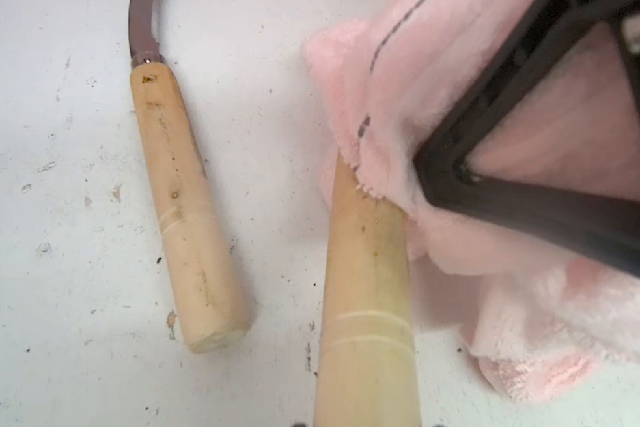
- Which side of the photo is the pink fuzzy rag not on, left or right?
A: right
B: left
- B
- Turn the picture a quarter turn counterclockwise: would the pink fuzzy rag be above or below the wooden handle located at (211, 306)?
A: below
B: above
- B
- Would turning the camera left swing it away from or toward the wooden handle?
A: away from
B: toward
- B
